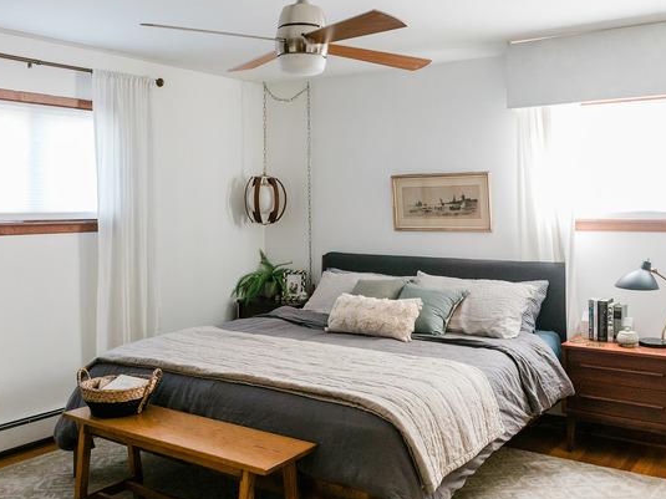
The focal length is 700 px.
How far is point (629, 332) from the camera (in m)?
4.12
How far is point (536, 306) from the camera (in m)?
4.48
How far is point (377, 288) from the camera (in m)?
4.66
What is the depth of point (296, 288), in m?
5.58
